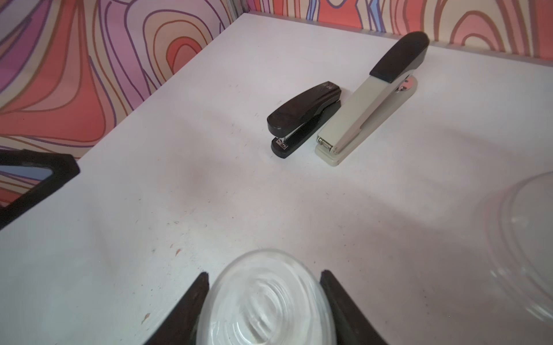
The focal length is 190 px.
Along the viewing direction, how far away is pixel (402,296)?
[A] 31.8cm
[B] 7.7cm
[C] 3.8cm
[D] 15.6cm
[D] 15.6cm
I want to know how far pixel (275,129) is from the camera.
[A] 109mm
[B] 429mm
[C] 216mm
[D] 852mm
[C] 216mm
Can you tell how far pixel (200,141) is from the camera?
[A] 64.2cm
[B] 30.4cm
[B] 30.4cm
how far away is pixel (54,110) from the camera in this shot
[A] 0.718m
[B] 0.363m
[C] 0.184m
[B] 0.363m
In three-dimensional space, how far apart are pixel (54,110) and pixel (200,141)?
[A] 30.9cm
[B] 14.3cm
[A] 30.9cm
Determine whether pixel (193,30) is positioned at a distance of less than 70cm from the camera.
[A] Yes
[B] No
[A] Yes
